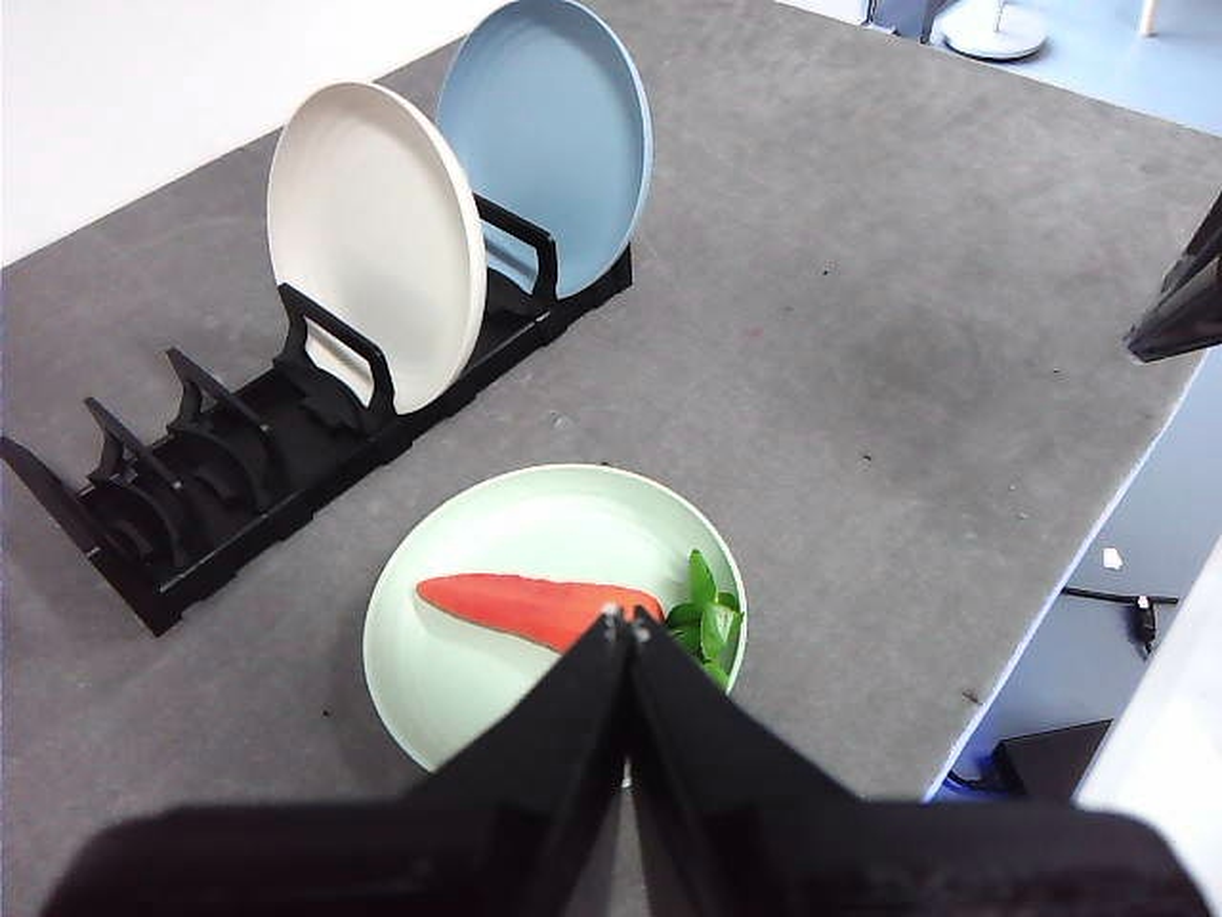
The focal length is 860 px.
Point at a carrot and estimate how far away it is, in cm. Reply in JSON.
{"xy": [548, 612], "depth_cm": 45.7}
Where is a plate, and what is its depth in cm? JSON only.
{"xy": [375, 234], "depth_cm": 56.0}
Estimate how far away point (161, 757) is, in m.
0.441
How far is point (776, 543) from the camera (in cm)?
50.9
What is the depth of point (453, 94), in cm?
63.3
